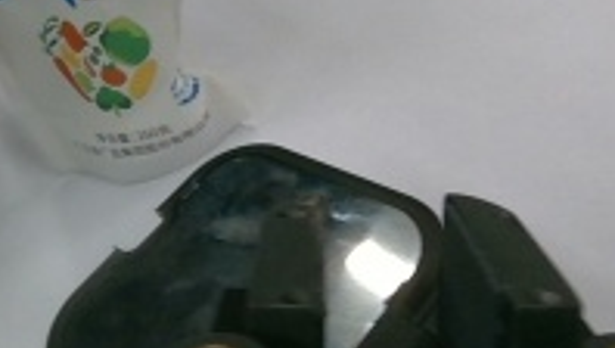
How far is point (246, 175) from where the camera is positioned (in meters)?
0.165

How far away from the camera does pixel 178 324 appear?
130 millimetres

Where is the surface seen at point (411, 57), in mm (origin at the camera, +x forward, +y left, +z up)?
(318, -49, 54)

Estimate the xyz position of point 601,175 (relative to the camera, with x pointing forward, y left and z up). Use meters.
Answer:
(0.236, -0.104, -0.001)

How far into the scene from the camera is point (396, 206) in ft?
0.432

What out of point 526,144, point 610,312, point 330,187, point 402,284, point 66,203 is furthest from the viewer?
point 66,203

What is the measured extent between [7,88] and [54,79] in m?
0.035

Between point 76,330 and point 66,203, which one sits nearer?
point 76,330

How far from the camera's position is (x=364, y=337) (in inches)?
4.23

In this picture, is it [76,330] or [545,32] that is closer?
[76,330]

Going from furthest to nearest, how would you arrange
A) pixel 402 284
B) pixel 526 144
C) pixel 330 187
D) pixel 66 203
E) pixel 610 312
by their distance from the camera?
pixel 66 203 → pixel 526 144 → pixel 610 312 → pixel 330 187 → pixel 402 284

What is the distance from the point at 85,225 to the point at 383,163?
0.454ft

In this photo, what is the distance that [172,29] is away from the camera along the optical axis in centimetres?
27.7

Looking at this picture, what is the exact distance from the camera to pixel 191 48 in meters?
0.388

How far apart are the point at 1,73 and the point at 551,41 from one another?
23.6 cm

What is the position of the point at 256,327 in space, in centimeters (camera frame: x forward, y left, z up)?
(7.5, 0.6, -1.7)

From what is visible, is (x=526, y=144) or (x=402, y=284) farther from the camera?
(x=526, y=144)

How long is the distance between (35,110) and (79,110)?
0.083ft

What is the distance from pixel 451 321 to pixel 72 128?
24.5 cm

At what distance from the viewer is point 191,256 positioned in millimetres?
149

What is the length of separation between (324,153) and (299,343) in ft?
0.715

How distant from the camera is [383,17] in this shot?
13.70 inches

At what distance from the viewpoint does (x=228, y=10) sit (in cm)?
40.4
